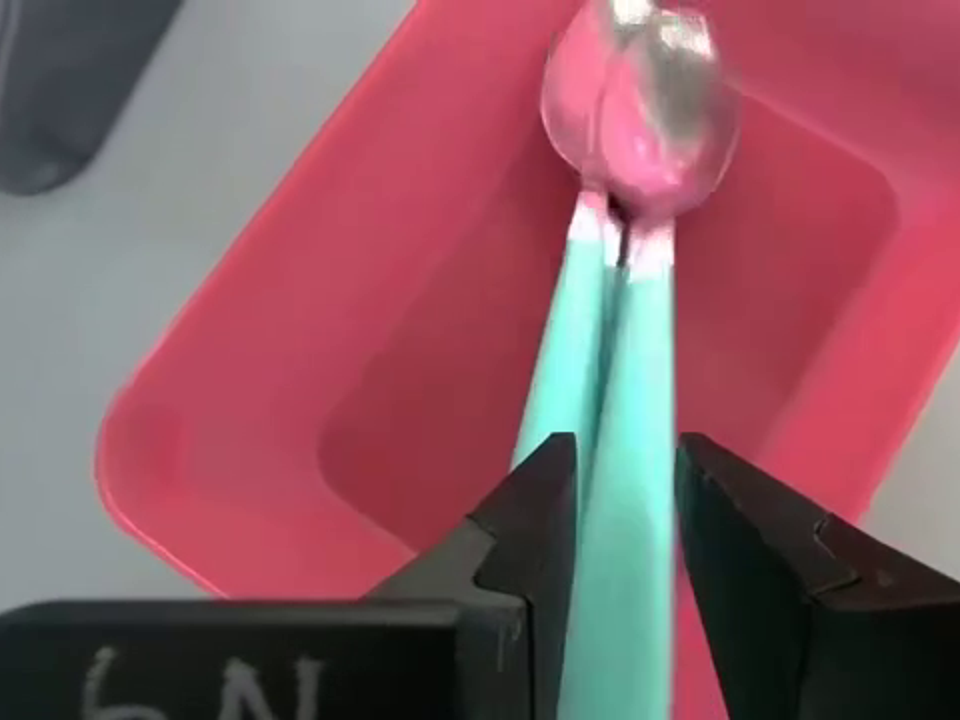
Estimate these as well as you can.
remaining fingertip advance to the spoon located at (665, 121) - 2.9in
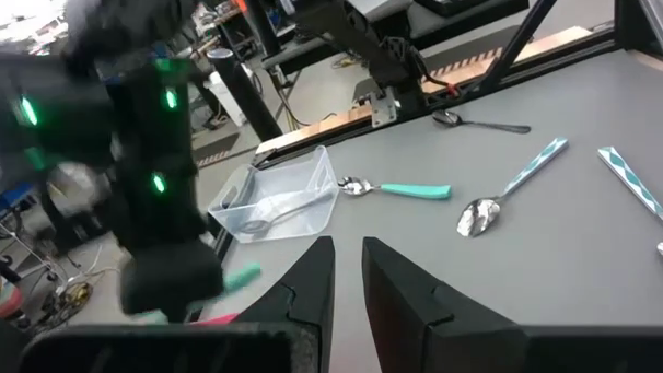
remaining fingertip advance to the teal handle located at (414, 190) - 15.3in
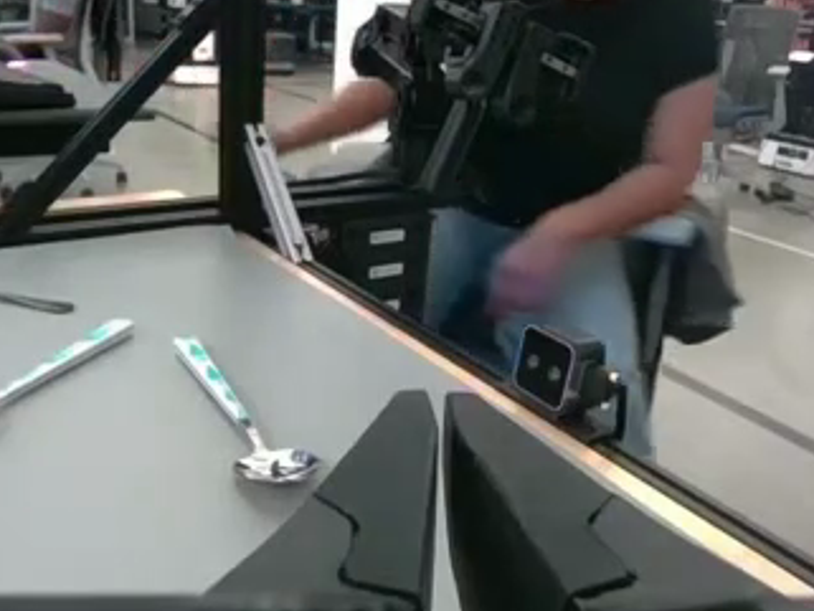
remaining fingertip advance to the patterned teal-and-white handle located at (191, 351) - 15.4in
